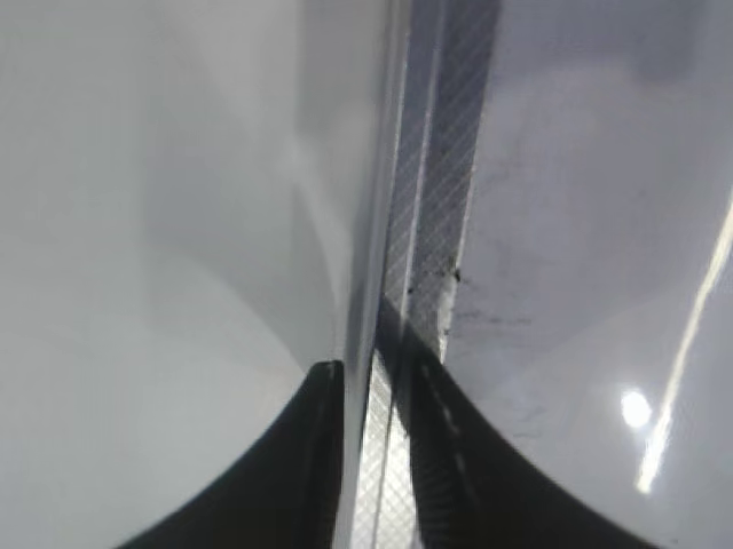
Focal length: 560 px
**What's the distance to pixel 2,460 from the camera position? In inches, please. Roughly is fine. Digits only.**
5

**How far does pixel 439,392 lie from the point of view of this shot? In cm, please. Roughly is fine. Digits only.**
10

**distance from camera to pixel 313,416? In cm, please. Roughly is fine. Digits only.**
9

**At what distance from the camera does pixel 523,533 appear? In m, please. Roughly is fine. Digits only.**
0.06

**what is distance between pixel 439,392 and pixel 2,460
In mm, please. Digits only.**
113

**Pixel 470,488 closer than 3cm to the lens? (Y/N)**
N

